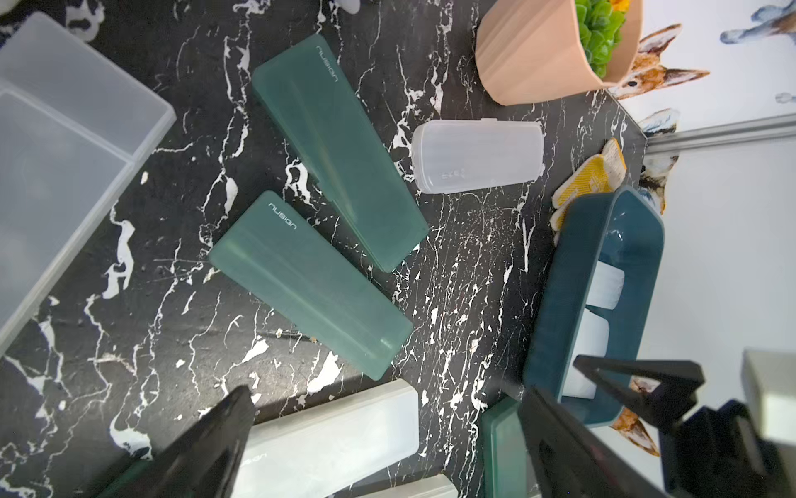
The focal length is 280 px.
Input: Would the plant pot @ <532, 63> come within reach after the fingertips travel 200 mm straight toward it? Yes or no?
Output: no
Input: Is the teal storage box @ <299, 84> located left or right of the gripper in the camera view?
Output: left
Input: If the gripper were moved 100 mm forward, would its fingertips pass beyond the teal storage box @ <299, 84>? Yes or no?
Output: no
